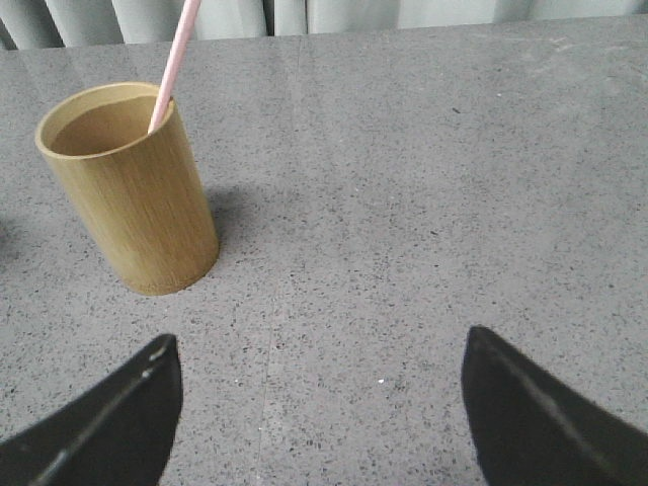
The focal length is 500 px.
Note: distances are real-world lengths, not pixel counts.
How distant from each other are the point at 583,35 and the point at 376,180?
352 mm

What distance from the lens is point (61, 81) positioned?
597mm

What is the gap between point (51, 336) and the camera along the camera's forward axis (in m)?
0.346

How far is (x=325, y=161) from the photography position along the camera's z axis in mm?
461

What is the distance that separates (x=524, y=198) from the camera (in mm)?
408

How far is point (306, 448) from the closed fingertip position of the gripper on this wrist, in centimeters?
18.9

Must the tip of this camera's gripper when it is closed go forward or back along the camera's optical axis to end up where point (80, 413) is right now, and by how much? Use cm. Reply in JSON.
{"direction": "back", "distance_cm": 3.8}

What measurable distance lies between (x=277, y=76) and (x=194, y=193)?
28.9 centimetres

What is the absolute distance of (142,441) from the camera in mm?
89

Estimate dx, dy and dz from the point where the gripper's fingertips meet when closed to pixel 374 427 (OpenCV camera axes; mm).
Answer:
(28, 81, 171)

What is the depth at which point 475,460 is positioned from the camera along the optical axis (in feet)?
0.893

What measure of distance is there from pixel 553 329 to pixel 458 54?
1.213 ft

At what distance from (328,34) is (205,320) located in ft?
1.421

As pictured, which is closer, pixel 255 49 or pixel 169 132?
pixel 169 132

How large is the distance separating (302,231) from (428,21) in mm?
407

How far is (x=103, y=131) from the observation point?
0.334 metres

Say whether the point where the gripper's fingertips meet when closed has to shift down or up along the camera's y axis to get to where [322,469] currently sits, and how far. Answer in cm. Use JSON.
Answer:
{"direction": "down", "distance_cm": 9.8}

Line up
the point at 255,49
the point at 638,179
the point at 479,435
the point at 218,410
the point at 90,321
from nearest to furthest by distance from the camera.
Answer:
the point at 479,435
the point at 218,410
the point at 90,321
the point at 638,179
the point at 255,49

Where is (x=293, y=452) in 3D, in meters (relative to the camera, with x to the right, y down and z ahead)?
(-0.016, 0.124, 0.281)

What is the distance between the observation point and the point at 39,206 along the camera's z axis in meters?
0.443

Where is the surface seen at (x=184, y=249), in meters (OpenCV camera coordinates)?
(-0.093, 0.013, 0.341)

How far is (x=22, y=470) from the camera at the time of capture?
0.064 metres

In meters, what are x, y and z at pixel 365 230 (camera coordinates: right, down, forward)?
(0.035, -0.001, 0.396)

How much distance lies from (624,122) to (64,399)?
0.513 metres

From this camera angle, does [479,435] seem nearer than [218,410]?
Yes

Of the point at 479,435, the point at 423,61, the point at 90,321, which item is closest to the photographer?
the point at 479,435

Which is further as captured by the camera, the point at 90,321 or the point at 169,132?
the point at 90,321
